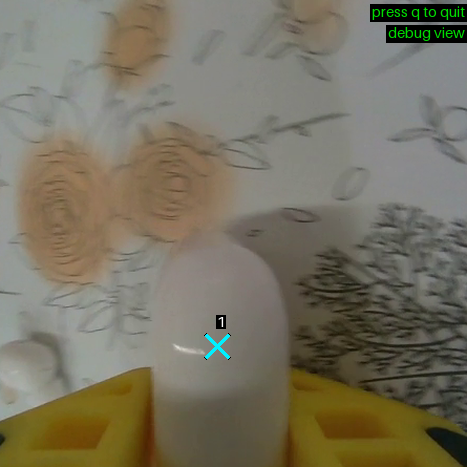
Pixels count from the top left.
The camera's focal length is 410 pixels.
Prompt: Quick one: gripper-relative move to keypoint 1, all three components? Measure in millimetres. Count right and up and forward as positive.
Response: [+0, +26, -16]

